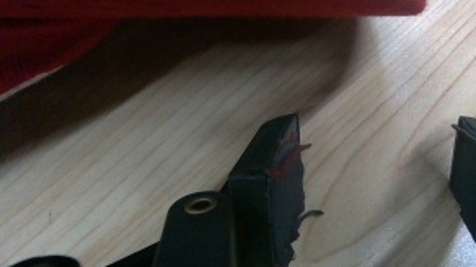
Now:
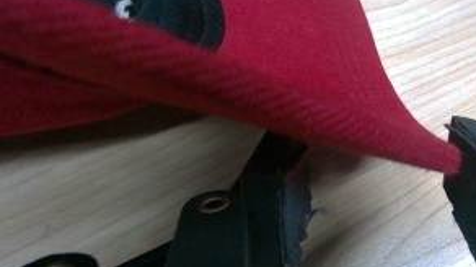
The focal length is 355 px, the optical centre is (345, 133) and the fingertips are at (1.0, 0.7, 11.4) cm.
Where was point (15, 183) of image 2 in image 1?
[10, 182]
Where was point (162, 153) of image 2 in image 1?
[137, 131]
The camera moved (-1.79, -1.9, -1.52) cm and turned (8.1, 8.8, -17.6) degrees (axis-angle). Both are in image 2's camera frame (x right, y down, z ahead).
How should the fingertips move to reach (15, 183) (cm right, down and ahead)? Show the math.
Same point in image 1: (10, 182)
Lens distortion: small
Corrected for the turn = (10, 182) rotated by (-8.1, -8.8, 17.6) degrees = (-123, 112)
Shift in x = -123 - 15 = -138 px
Pixels from centre = -123 - 345 = -468 px
Depth = (focal length * move right - pixels from centre * move ahead) / shift = (355 * (-1.79) - (-468) * (-1.52)) / (-138) = (-635.45 - 711.36) / (-138) = -1346.81 / (-138) = 9.8 cm
Right of the camera = (x - centre x) * depth / focal length = (15 - 345) * 9.8 / 355 = -9.1 cm
Down from the camera = (y - centre y) * depth / focal length = (183 - 133) * 9.8 / 355 = 1.4 cm
From the fingertips = (right, down, depth) - fingertips = (-9.1, 1.4, 9.8) - (1.0, 0.7, 11.4) = (-10.1, 0.7, -1.6) cm
Between the fingers? no
